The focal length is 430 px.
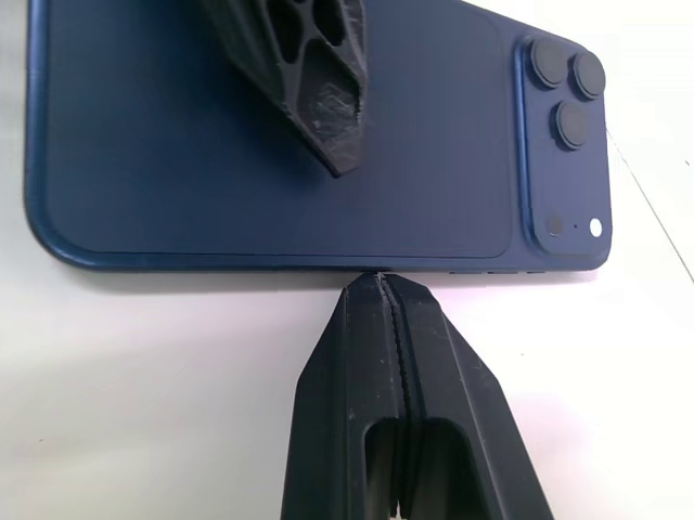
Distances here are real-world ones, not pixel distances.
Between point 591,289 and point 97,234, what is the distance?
157 mm

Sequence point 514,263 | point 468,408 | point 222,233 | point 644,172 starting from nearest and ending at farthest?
1. point 468,408
2. point 222,233
3. point 514,263
4. point 644,172

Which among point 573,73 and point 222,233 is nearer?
point 222,233

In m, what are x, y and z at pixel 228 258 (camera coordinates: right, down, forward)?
(-0.022, 0.000, 0.083)

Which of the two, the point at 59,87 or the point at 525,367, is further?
the point at 525,367

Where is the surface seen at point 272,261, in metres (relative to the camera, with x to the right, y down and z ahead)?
(-0.014, 0.000, 0.086)

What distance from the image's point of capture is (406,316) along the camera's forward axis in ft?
0.23

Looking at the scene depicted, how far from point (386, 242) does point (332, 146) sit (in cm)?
2.6

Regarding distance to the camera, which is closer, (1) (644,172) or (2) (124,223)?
(2) (124,223)

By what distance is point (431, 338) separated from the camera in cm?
6.8

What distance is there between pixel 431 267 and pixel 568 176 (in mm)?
66

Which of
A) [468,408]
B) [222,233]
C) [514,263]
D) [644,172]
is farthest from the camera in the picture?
[644,172]

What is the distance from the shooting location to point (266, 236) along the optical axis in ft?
0.28

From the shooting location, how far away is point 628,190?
0.18 m

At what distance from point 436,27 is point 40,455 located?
13.7 cm

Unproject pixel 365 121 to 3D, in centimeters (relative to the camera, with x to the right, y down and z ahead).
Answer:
(0.6, -3.2, 10.1)

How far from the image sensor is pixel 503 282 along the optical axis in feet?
0.45

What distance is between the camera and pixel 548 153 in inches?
5.23

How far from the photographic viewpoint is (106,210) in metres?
0.08

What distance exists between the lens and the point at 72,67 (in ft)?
0.25

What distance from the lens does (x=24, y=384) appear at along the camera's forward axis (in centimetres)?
8.1

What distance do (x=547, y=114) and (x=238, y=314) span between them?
4.44 inches

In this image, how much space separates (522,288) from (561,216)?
2.7cm
